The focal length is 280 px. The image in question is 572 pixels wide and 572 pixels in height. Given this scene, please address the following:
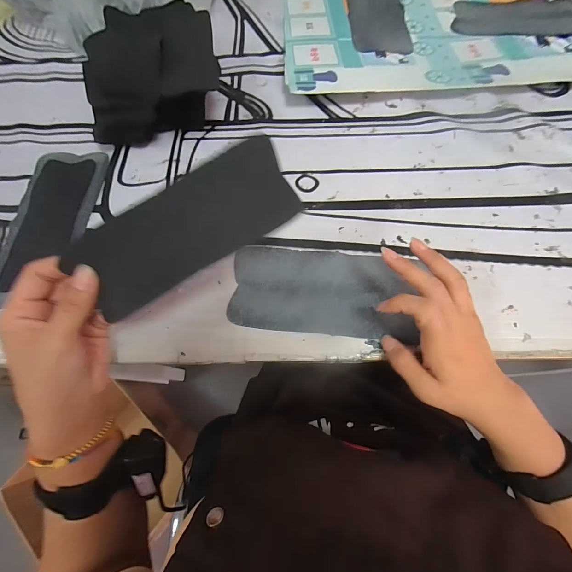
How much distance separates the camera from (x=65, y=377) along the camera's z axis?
0.211m

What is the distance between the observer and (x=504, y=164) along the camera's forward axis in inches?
14.67

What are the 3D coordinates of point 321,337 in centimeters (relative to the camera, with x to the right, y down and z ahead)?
(3.7, 5.4, 28.9)

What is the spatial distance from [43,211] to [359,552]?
0.460 metres

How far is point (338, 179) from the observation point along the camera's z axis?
0.365 meters

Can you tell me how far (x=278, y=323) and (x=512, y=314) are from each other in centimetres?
24.9

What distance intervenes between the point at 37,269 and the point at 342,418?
33.3 centimetres

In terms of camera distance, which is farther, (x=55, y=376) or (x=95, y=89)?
(x=95, y=89)

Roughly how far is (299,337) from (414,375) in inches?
4.39

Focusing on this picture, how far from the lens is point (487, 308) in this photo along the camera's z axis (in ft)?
0.989

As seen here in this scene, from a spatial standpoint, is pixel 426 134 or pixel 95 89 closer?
pixel 95 89

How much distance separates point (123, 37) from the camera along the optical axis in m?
0.346

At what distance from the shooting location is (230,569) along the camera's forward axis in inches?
6.57

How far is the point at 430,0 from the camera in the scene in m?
0.497

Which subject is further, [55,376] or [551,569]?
[55,376]

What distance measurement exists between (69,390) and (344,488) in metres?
0.223

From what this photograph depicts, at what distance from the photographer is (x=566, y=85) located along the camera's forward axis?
411mm

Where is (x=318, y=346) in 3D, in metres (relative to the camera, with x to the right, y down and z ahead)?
(0.034, 0.062, 0.286)

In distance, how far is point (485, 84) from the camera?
0.402 meters

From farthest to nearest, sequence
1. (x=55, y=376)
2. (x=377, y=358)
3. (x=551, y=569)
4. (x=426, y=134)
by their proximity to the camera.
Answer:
(x=426, y=134) → (x=377, y=358) → (x=55, y=376) → (x=551, y=569)

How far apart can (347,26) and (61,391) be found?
0.644 m

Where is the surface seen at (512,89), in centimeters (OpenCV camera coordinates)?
(33.6, -29.1, 41.3)

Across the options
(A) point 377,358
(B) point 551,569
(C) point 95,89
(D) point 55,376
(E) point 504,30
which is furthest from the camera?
(E) point 504,30
